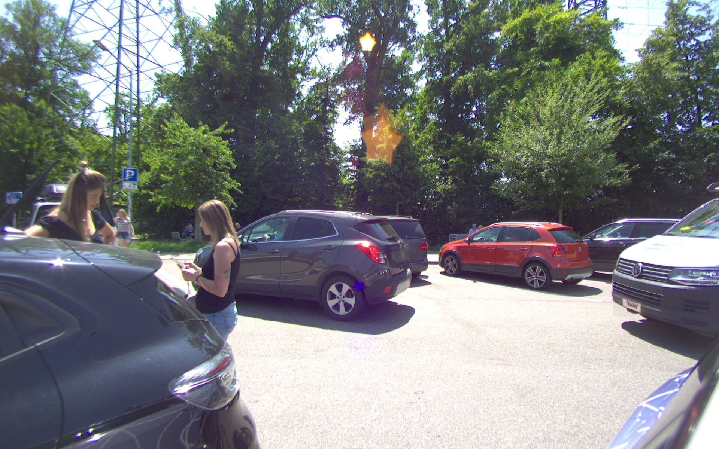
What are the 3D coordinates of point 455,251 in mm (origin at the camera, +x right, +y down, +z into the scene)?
(2777, 825, 10183)

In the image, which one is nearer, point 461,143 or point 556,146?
point 556,146

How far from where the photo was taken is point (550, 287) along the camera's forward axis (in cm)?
834

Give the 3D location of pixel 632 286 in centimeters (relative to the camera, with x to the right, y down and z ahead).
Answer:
(385, 88, 515)

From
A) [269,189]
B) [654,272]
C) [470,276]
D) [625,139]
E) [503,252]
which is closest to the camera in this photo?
[654,272]

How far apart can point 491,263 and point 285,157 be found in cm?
2179

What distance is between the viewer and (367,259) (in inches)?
215

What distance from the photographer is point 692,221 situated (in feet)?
18.3

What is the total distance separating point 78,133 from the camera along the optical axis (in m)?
50.3

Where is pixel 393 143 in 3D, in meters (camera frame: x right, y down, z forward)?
(1.98, -3.77, 18.99)

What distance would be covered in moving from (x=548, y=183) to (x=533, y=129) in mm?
2623

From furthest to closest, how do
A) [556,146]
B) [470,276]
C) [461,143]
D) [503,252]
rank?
[461,143]
[556,146]
[470,276]
[503,252]

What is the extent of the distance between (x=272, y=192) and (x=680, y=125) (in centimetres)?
2684

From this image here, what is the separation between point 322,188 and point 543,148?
48.7 feet

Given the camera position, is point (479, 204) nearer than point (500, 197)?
No

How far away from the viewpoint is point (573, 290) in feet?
26.3

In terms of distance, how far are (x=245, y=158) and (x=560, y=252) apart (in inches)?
946

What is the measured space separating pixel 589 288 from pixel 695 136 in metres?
17.5

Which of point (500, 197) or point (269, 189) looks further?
point (269, 189)

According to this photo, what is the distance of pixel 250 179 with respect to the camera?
2646cm

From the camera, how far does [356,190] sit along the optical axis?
27.6 metres

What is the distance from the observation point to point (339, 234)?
18.9ft

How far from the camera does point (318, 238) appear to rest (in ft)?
19.2
